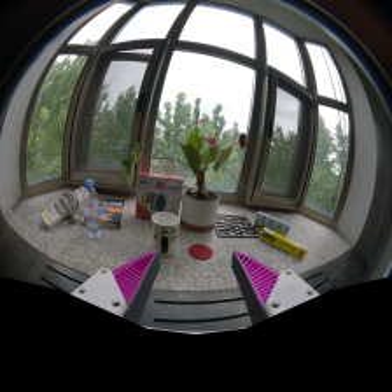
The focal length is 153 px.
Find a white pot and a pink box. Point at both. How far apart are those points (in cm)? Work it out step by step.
White pot: pixel (200, 207), depth ≈ 62.8 cm
Pink box: pixel (158, 193), depth ≈ 66.5 cm
Difference across the image ≈ 19.4 cm
Depth difference = 66.5 - 62.8 = 3.7 cm
Straight-line distance = √(difference across the image² + depth difference²) = √(19.4² + 3.7²) = 19.7 cm
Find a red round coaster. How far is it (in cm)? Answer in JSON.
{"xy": [202, 252], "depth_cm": 52.9}
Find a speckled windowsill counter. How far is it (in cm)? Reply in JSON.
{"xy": [70, 242], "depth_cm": 39.2}
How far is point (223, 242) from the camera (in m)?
0.616
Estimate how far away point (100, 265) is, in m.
0.360
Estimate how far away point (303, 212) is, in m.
1.138
